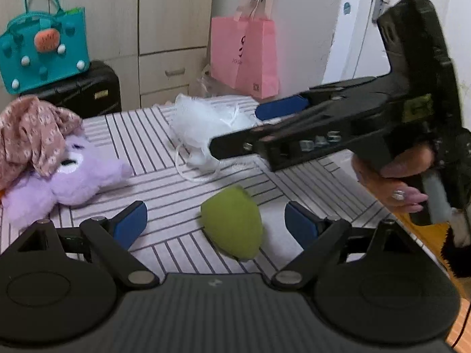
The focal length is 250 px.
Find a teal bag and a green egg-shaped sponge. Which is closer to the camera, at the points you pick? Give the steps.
Teal bag: at (41, 52), depth ≈ 56.6 cm
Green egg-shaped sponge: at (232, 226), depth ≈ 15.9 cm
Comparison: 15.9 < 56.6
Closer to the camera: green egg-shaped sponge
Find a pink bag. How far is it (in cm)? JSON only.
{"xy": [244, 55], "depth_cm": 81.8}
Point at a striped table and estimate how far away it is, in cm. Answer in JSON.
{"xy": [149, 153], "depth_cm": 25.2}
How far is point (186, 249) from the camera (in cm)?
17.0
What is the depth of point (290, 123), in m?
0.144
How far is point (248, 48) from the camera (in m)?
0.798
